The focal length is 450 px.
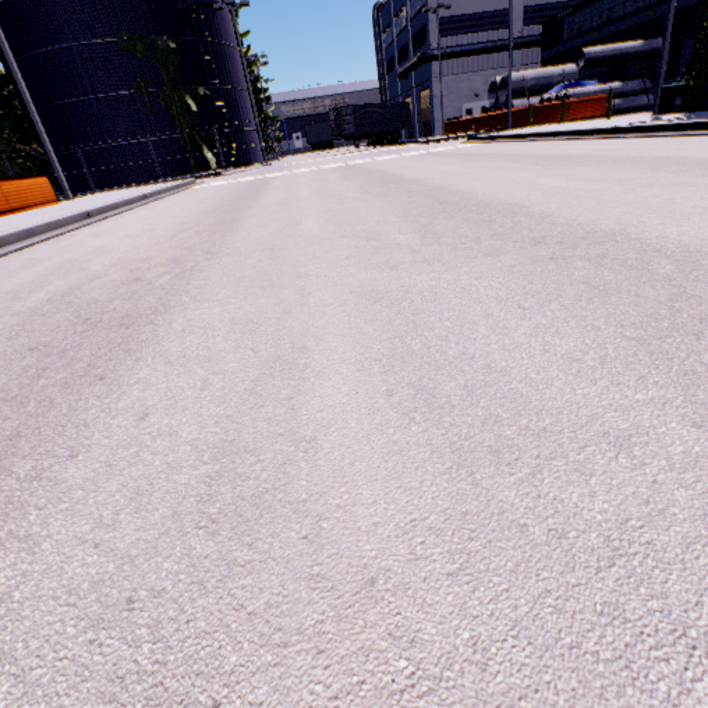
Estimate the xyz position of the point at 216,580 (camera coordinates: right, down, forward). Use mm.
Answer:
(-359, 600, 1152)

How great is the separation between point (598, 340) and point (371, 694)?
70.5 inches

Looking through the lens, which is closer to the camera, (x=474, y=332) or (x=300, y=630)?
(x=300, y=630)

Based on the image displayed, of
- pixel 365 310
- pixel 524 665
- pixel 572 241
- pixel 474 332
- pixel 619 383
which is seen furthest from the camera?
pixel 572 241

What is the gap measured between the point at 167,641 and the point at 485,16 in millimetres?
54387

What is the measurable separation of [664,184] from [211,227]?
21.6ft

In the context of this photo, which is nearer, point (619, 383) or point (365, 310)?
point (619, 383)

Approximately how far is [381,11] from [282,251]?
71782mm

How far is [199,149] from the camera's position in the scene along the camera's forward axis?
126 ft

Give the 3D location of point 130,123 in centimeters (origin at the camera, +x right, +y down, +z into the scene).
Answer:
(-1673, -1718, 3589)

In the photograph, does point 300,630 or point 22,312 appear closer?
point 300,630

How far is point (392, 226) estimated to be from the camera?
216 inches

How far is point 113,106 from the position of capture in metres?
35.3

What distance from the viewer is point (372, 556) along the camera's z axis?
1.14 meters

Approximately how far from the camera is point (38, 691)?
959 mm

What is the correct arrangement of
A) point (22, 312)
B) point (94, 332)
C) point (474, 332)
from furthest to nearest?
point (22, 312) → point (94, 332) → point (474, 332)

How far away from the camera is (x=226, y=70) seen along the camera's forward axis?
39598mm

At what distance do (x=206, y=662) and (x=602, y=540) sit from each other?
0.98 meters

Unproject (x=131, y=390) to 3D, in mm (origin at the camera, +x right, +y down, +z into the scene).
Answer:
(-1125, 198, 2319)

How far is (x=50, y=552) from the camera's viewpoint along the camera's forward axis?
4.42 ft

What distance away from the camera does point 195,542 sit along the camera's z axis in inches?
50.7

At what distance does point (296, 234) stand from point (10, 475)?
15.2 feet

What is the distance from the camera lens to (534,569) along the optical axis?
1023mm
